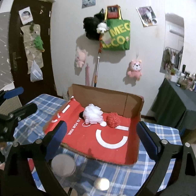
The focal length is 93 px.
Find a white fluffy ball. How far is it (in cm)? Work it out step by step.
Pixel: (92, 113)
Endpoints: (82, 114), (103, 113)
Span in the image = sqrt((103 - 82)**2 + (114 - 113)**2) = 21 px
Physical span ~ 9.2 cm
Distance from the camera = focal length * physical span / span in the image = 93 * 9.2 / 21 = 40.7 cm
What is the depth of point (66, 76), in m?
1.532
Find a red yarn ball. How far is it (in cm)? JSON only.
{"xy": [113, 120], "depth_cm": 37.9}
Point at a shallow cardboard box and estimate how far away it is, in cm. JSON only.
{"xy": [133, 104], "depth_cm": 41.0}
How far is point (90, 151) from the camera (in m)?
0.298
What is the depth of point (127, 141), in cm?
34.0
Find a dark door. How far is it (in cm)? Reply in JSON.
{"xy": [47, 67], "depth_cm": 139.9}
